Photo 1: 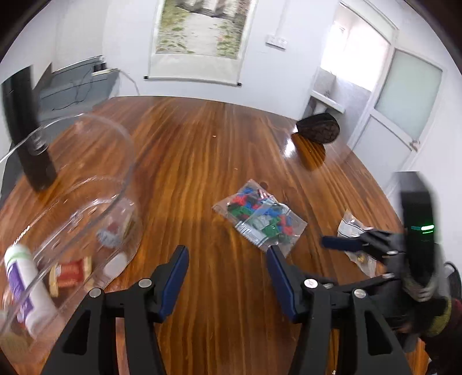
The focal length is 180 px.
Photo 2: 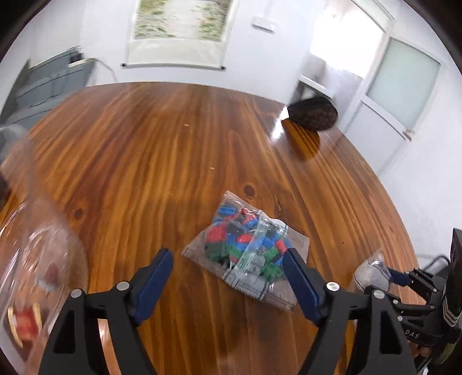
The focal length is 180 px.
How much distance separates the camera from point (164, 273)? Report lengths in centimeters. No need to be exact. 10
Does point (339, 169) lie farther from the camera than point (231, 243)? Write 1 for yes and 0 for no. 1
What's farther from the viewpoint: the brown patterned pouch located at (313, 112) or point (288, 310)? brown patterned pouch located at (313, 112)
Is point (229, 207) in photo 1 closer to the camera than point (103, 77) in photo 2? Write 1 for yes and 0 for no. 1
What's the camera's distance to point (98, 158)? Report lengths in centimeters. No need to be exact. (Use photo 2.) 19
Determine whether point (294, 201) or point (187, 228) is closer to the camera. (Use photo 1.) point (187, 228)
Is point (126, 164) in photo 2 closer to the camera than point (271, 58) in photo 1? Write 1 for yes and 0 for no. 1
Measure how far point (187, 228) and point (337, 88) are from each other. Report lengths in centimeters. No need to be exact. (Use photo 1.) 272
